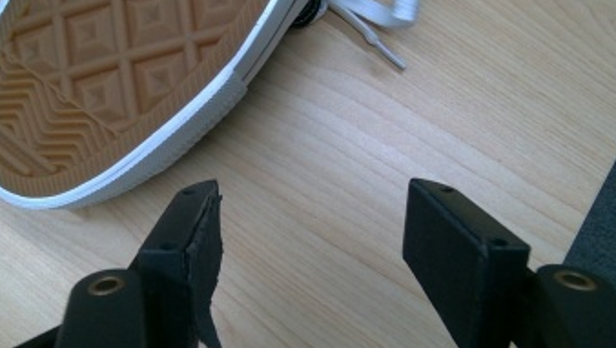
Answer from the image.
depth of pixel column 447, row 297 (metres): 0.09
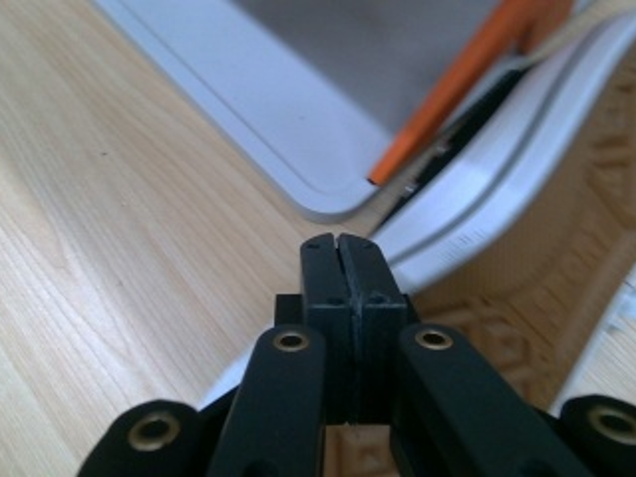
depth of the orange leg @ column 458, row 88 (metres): 0.16
